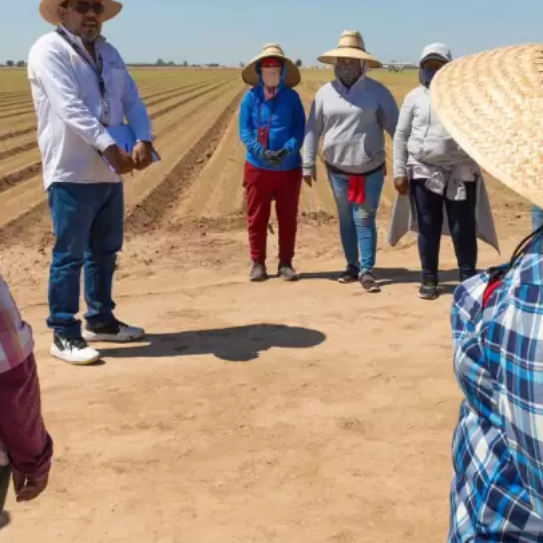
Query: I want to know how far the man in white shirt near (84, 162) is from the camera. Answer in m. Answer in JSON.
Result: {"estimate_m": 3.951}
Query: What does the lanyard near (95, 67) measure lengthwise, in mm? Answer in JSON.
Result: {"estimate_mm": 429}
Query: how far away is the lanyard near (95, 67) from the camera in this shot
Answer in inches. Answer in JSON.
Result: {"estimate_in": 158.0}
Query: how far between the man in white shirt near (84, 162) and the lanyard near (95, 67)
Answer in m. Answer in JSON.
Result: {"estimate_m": 0.385}
